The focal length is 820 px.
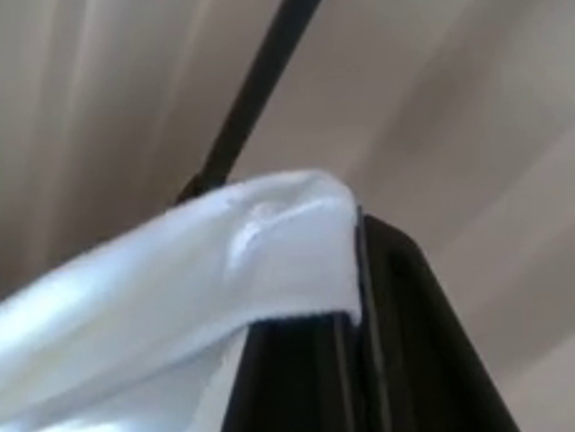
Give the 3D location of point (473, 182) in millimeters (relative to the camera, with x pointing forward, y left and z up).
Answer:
(731, -167, 29)

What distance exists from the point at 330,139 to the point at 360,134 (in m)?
0.03

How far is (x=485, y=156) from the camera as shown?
71.0 cm

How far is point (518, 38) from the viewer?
0.65 metres

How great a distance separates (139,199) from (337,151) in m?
0.31

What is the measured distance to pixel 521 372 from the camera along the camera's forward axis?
84.4 centimetres

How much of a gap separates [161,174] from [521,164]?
45.1cm

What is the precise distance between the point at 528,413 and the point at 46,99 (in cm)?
65.8

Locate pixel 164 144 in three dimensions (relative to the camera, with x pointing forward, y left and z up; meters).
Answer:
(0.949, 0.140, 0.081)

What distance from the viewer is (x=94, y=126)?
905 mm

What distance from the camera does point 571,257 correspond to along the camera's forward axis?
0.77 m

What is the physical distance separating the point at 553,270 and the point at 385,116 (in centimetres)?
21.9

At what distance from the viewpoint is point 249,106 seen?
490mm

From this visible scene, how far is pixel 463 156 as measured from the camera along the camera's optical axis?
731 mm

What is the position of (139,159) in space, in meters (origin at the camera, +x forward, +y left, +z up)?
(0.987, 0.176, 0.067)

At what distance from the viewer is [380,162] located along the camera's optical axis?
2.718ft

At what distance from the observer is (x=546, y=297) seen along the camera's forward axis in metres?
0.80

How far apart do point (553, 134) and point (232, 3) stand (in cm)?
31.0
